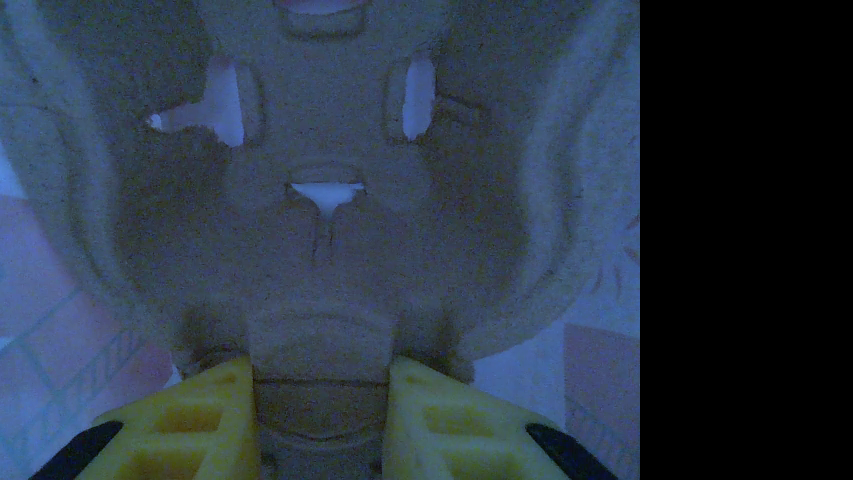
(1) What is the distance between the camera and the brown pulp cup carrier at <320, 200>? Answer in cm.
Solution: About 10.4 centimeters
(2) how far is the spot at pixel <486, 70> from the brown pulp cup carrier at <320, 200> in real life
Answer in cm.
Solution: About 4.8 centimeters
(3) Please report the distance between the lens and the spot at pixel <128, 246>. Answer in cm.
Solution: About 7.5 centimeters
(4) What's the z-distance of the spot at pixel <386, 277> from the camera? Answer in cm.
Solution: About 8.8 centimeters
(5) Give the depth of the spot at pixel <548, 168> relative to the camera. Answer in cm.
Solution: About 6.5 centimeters
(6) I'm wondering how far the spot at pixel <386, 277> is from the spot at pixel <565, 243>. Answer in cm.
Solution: About 3.5 centimeters
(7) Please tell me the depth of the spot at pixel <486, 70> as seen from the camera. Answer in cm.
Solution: About 7.4 centimeters
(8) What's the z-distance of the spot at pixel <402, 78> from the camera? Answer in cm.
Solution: About 9.2 centimeters
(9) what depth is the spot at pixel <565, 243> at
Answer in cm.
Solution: About 6.7 centimeters
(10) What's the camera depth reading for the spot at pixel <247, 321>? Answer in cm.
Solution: About 8.0 centimeters
